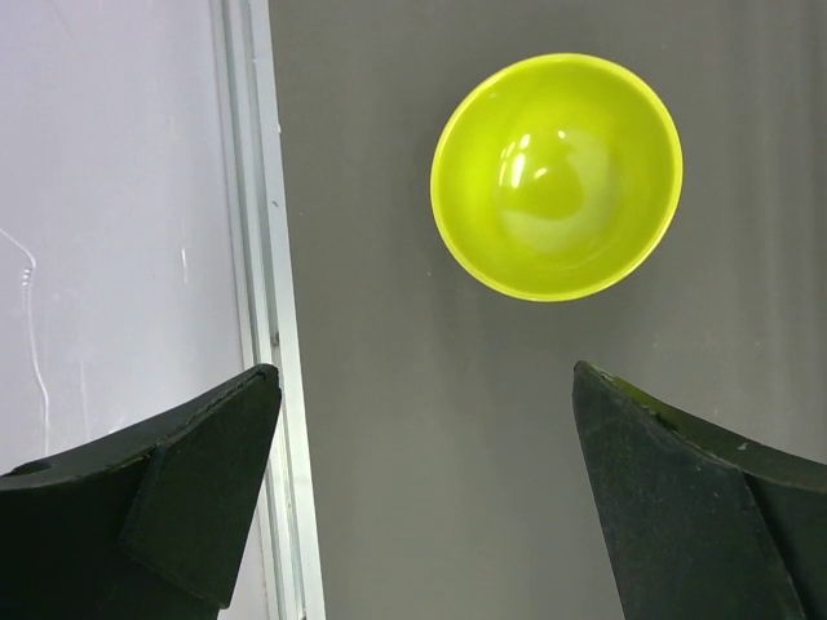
**Question:** Would lining up on the yellow-green bowl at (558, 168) mean heading right?
A. Yes B. No
**Answer:** A.

**Question:** The yellow-green bowl: still ahead of the fingertips after they advance 21cm in the direction they face?
A. Yes B. No
**Answer:** B.

